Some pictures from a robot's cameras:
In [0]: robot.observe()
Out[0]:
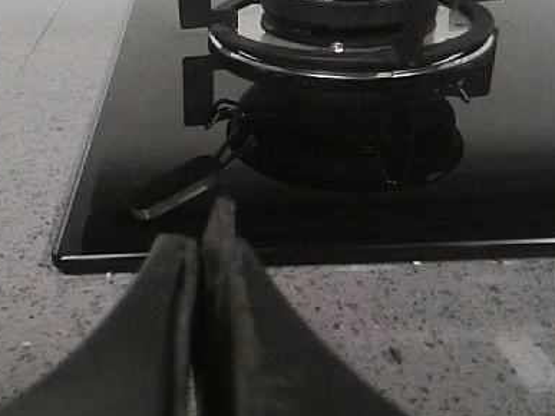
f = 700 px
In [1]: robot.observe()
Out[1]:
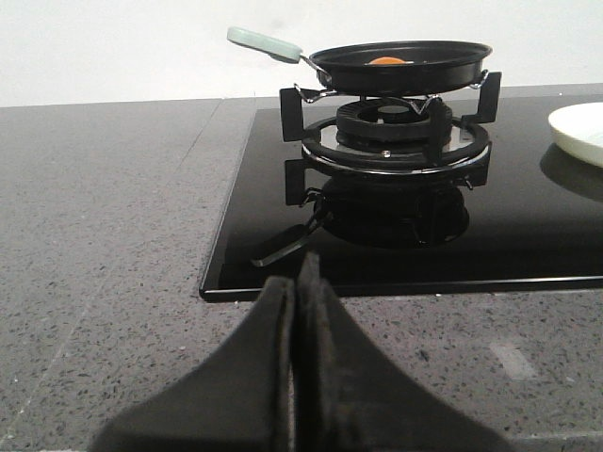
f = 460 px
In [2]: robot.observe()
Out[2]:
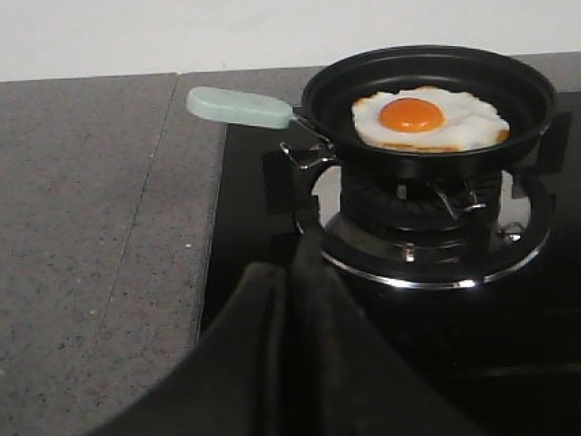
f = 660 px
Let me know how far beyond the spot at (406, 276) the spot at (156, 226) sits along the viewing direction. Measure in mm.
76
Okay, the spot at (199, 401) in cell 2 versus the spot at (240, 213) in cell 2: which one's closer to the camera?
spot at (199, 401) in cell 2
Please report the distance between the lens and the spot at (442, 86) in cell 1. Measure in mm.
359
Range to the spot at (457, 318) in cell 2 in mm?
392
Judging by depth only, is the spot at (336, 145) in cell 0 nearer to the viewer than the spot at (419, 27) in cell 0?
yes
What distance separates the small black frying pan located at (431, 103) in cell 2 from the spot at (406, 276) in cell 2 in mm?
122
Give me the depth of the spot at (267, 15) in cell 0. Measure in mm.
434
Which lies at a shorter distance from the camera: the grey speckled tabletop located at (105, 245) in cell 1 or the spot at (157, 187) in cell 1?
grey speckled tabletop located at (105, 245) in cell 1
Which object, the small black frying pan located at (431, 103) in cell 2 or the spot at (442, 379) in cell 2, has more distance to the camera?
small black frying pan located at (431, 103) in cell 2
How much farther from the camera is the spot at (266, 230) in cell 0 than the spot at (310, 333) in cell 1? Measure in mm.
166
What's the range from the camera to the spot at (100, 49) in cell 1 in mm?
672
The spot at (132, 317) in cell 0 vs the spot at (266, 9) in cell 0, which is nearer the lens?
spot at (132, 317) in cell 0
